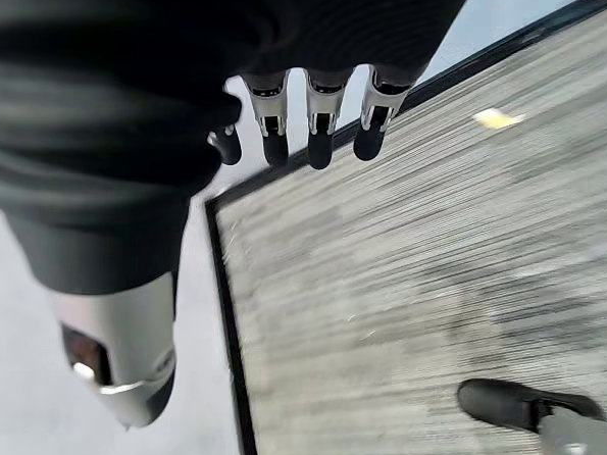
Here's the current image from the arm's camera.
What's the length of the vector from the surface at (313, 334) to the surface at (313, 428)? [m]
Straight line: 0.189 meters.
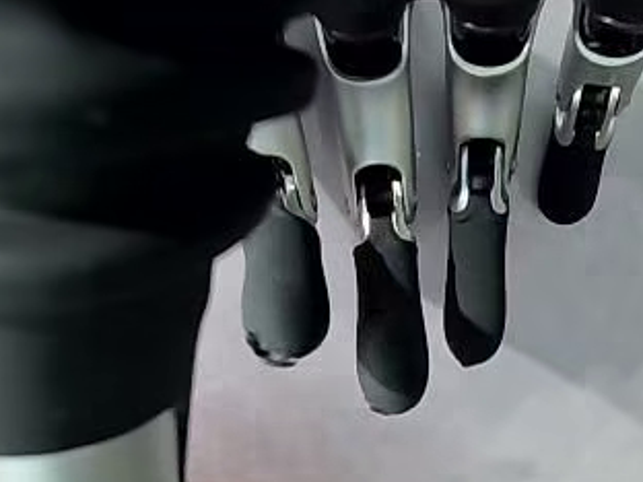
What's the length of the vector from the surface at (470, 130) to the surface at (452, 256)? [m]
Straight line: 0.028 meters.
